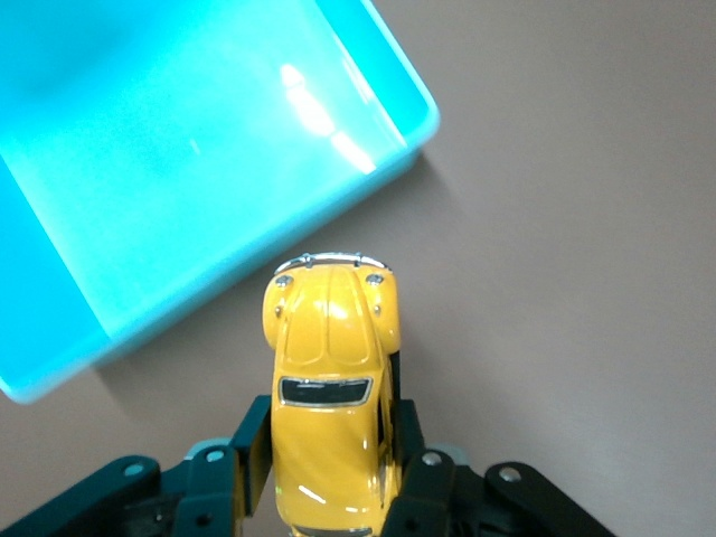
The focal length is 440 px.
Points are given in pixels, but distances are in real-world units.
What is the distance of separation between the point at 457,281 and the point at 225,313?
0.623 ft

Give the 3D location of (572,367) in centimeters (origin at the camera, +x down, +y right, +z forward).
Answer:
(7.3, 16.4, 33.6)

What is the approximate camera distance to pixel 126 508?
9.9 cm

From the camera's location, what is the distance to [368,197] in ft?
1.13

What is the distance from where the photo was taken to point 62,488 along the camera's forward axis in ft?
1.23

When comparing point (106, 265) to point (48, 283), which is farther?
point (106, 265)

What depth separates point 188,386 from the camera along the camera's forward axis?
0.36 metres

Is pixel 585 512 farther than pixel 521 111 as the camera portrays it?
No

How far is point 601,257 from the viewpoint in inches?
13.08

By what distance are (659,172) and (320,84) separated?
0.891ft

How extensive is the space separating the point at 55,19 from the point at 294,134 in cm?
19.7

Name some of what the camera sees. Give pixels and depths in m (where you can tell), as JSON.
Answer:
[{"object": "turquoise bin", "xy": [225, 281]}, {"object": "yellow beetle car", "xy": [332, 396], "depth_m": 0.132}]

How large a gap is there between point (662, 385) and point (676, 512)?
0.10 m

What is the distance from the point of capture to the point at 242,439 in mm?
128

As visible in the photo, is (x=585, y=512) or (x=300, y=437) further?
(x=300, y=437)

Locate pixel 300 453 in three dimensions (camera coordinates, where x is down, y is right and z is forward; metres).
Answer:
(0.055, -0.019, 0.132)

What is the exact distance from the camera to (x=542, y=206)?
1.100 ft

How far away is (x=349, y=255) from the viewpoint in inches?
6.43
